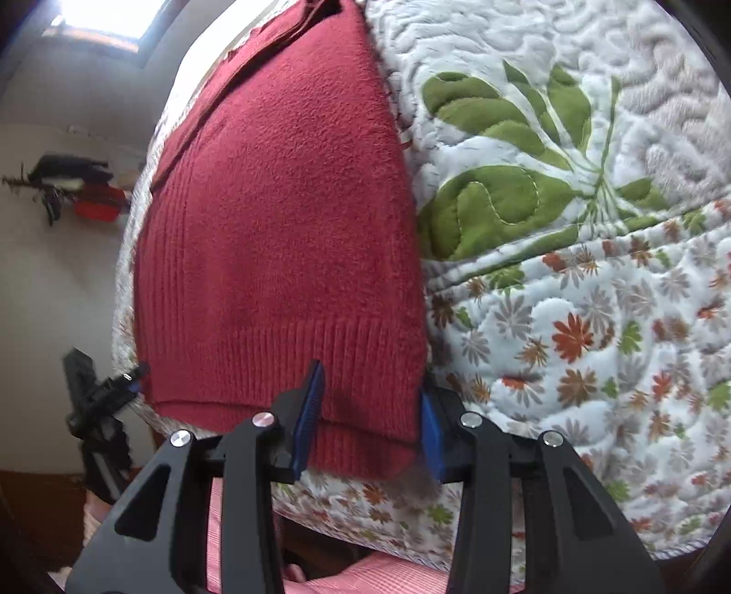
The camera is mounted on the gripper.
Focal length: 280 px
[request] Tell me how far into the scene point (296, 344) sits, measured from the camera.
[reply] Roughly 13.1cm.
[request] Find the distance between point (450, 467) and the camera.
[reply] About 6.1cm.
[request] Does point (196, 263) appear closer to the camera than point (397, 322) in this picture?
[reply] No
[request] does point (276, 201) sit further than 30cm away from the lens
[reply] No
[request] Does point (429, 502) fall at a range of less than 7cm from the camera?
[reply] No
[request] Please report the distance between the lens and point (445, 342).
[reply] Its depth is about 10.6cm.
